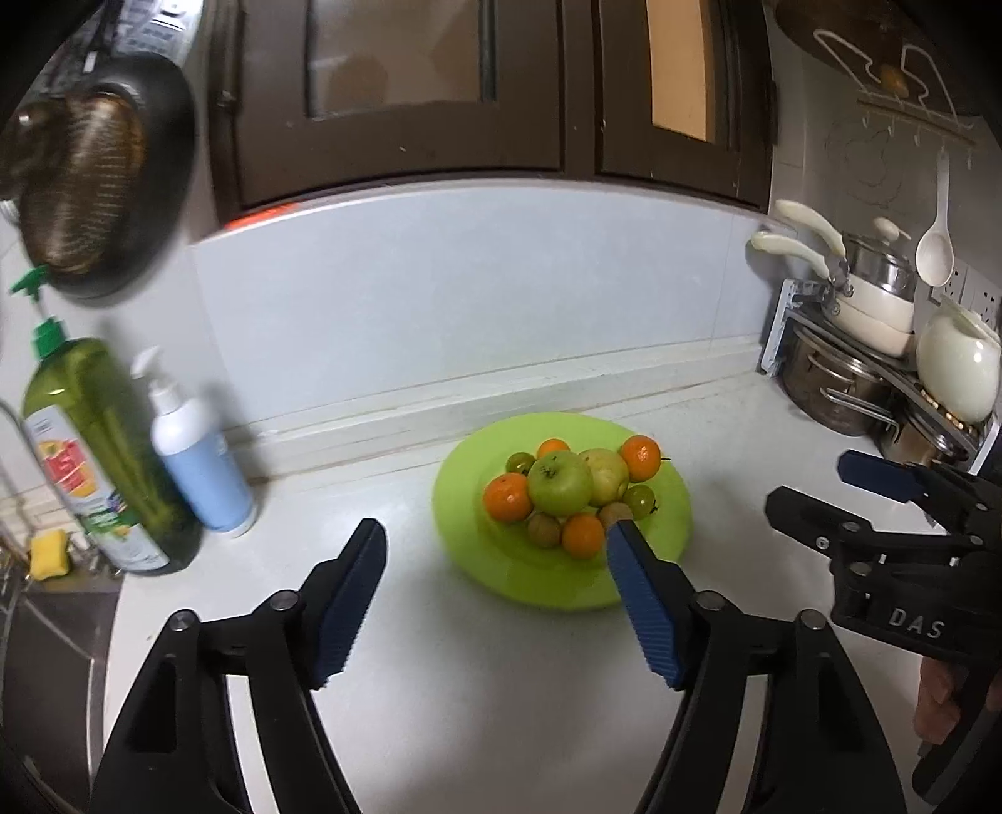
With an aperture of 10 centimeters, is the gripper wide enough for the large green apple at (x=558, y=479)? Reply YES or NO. YES.
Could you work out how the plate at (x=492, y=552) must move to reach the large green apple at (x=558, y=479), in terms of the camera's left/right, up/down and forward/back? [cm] Right: 4.7 centimeters, up: 5.7 centimeters and back: 0.9 centimeters.
